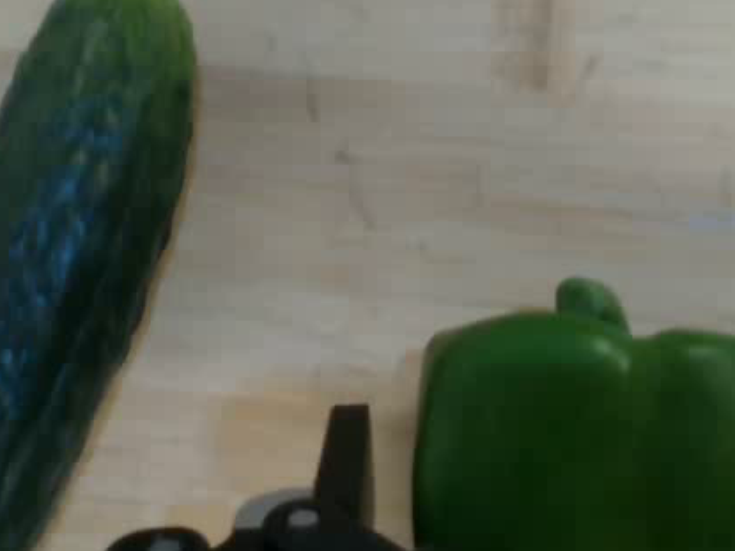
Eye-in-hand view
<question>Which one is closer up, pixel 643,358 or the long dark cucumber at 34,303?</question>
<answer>Pixel 643,358</answer>
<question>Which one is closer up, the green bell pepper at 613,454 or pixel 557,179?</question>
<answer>The green bell pepper at 613,454</answer>
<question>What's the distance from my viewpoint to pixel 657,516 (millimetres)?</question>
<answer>Roughly 159 millimetres</answer>
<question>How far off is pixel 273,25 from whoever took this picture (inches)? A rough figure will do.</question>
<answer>Roughly 10 inches</answer>
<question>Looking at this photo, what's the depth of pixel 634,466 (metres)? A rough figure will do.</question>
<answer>Roughly 0.16 metres</answer>
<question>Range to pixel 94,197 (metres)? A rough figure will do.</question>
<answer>Roughly 0.21 metres</answer>
